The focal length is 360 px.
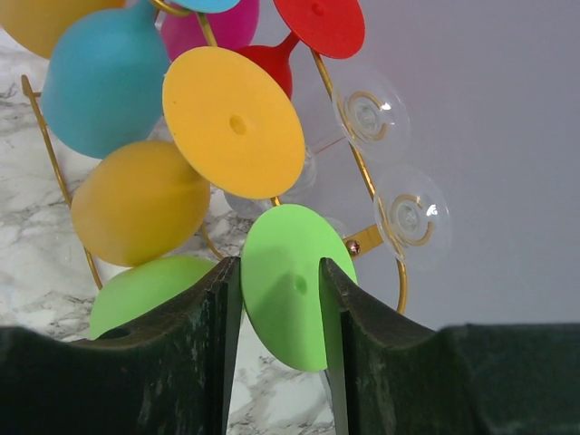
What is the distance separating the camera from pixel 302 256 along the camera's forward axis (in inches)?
6.33

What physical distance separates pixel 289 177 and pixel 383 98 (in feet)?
0.375

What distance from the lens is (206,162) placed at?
144 mm

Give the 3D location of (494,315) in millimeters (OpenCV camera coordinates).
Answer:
(212, 101, 371)

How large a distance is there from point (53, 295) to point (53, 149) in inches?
6.75

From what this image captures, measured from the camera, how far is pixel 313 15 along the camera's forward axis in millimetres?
223

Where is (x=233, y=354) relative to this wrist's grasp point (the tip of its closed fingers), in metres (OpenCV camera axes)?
(-0.015, 0.027, -0.026)

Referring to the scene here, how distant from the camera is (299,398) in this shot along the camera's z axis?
0.529m

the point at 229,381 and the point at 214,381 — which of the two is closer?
the point at 214,381

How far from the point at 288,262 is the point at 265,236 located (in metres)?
0.016

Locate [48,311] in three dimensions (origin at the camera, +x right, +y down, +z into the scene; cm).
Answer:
(-26.7, 10.0, 38.3)

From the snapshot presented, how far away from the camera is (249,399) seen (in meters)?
0.487

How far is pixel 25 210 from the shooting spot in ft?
1.289

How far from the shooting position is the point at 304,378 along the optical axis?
0.542 metres

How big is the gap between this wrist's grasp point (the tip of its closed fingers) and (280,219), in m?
0.022

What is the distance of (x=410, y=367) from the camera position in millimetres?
40

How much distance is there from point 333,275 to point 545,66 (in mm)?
300

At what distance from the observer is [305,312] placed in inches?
5.99

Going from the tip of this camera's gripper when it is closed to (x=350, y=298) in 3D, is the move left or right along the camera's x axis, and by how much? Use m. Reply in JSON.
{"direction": "right", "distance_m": 0.021}

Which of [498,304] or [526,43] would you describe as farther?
[498,304]

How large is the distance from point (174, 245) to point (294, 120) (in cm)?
11.2

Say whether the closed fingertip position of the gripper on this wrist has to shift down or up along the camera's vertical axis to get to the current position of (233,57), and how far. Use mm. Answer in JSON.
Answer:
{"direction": "up", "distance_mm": 97}

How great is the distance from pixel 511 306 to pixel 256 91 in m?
0.335

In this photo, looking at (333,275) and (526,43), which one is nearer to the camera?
(333,275)

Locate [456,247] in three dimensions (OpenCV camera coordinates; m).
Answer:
(0.179, 0.030, 0.388)

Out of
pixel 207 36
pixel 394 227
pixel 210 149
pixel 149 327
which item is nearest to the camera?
pixel 149 327

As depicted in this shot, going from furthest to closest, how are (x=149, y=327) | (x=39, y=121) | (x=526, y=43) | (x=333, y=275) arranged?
1. (x=39, y=121)
2. (x=526, y=43)
3. (x=333, y=275)
4. (x=149, y=327)
